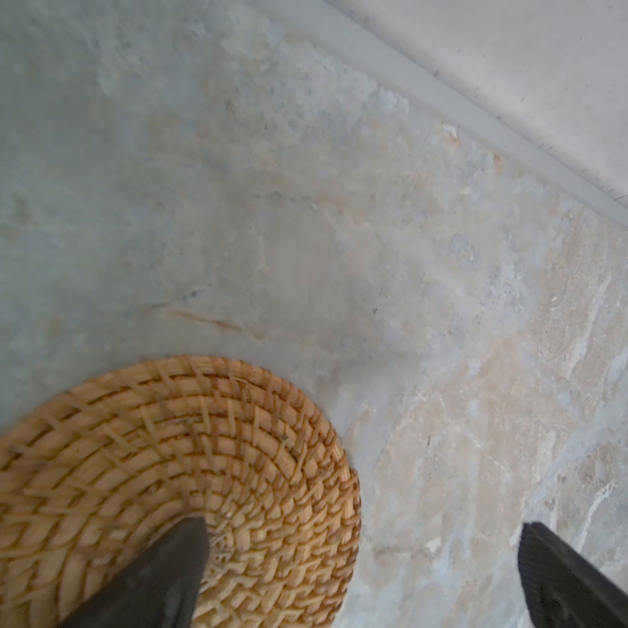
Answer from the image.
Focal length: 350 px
[request] Is the rattan coaster seen at <139, 490> located at the right of the gripper, in this picture? Answer in JSON.
[reply] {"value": false}
[request] In the tool frame, what's the up-or-down component of the offset to the rattan coaster seen at <139, 490> from the tool axis? Answer in mm. No need to be exact. Answer in JSON. Count up as positive.
[reply] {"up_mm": 12}
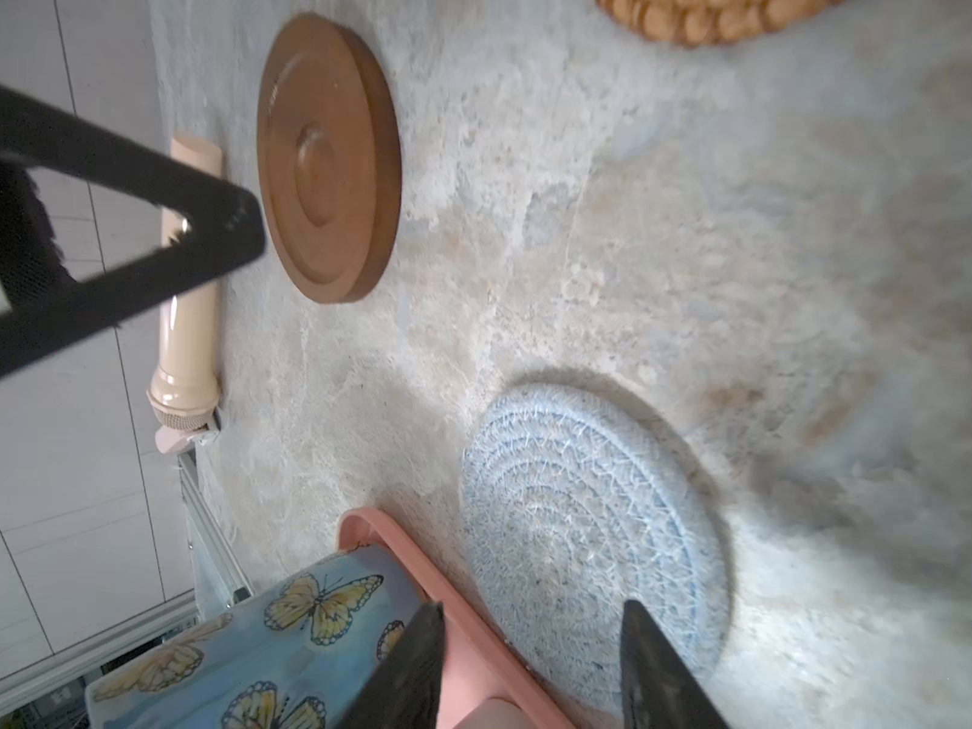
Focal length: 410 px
[request] Is the grey-blue crochet round located at the right of the gripper, in this picture? Answer in JSON.
[reply] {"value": true}
